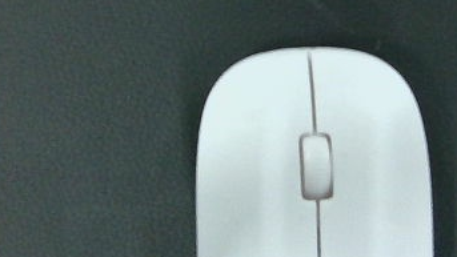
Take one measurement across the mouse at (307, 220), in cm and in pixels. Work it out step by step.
Actual size ≈ 5.6 cm
Endpoints: (196, 220), (431, 220)
Size in the image = 431 − 196 = 235 px
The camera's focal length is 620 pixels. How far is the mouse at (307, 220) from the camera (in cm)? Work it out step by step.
Distance from the camera = focal length × actual size ÷ size in the image = 620 × 5.6 ÷ 235 = 14.8 cm
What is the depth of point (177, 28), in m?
0.160
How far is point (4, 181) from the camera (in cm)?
16.3
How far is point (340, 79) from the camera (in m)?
0.149
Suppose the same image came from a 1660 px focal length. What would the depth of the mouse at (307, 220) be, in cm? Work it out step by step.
Distance from the camera = focal length × actual size ÷ size in the image = 1660 × 5.6 ÷ 235 = 39.6 cm
